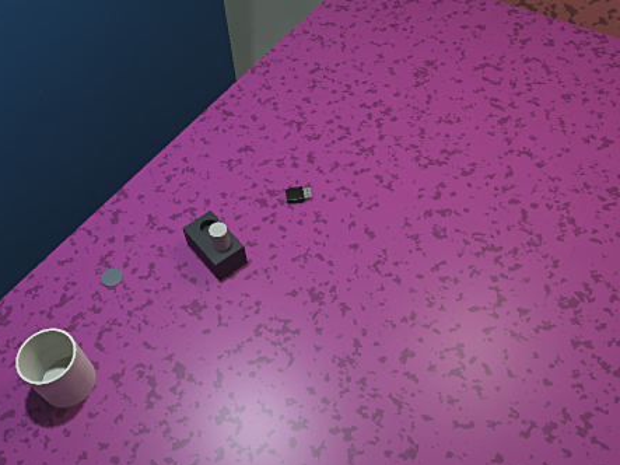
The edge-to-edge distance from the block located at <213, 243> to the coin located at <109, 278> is 0.079 meters.
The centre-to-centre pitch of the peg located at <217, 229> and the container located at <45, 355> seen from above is 0.206 meters.
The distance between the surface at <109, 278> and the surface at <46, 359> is 0.114 meters.
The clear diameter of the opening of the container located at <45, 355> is 0.052 meters.
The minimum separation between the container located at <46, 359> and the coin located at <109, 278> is 0.085 meters.
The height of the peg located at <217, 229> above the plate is 0.026 meters.
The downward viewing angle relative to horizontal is 53°.
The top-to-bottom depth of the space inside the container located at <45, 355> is 0.055 meters.
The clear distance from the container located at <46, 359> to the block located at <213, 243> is 0.156 meters.
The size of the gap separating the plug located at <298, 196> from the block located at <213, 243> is 0.083 meters.
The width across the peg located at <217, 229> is 0.019 meters.
